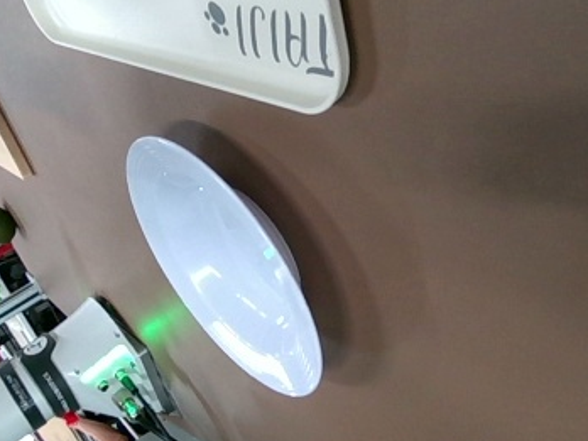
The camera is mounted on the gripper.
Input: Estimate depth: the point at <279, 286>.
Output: approximately 463 millimetres
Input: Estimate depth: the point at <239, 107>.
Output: approximately 400 millimetres
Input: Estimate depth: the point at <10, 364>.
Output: approximately 968 millimetres
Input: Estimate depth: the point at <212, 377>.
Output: approximately 787 millimetres
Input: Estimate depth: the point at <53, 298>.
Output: approximately 1520 millimetres
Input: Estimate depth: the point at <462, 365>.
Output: approximately 358 millimetres
